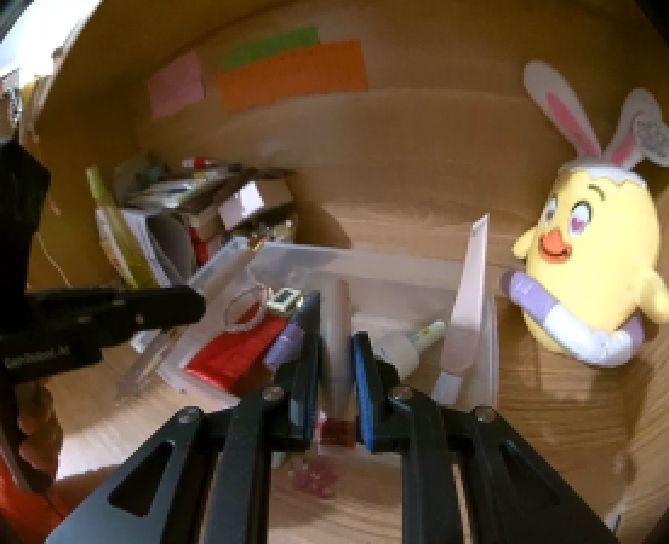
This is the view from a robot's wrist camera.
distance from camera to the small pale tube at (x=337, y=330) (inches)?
Depth: 4.7 inches.
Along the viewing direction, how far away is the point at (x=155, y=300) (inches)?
I'd estimate 4.5 inches.
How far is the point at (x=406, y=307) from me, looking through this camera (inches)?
Close to 10.1 inches.
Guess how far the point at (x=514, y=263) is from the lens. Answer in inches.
I'd estimate 11.7 inches.
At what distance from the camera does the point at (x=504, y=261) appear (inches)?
Estimated at 11.9 inches.
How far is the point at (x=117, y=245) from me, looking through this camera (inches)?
The point at (x=117, y=245) sits about 11.6 inches away.
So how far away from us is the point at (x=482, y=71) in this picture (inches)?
Depth: 7.4 inches.
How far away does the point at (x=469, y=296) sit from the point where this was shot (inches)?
7.2 inches, roughly.
